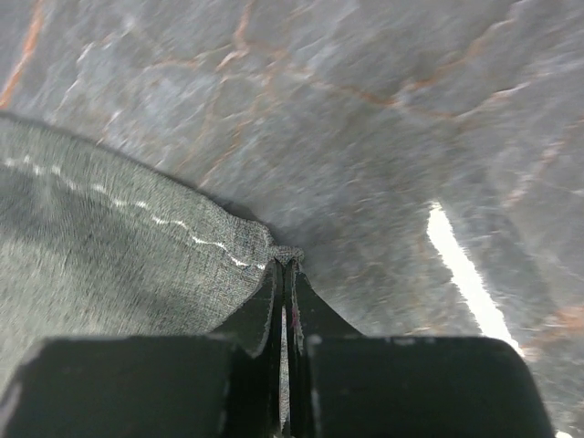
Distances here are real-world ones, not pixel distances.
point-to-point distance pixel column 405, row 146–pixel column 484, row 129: 1.1 inches
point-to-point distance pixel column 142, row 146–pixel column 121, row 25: 2.1 inches
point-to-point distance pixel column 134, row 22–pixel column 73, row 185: 3.2 inches
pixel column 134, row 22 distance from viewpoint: 6.0 inches
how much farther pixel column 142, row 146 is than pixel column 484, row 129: 1.5 inches
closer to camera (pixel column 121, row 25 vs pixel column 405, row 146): pixel column 405, row 146
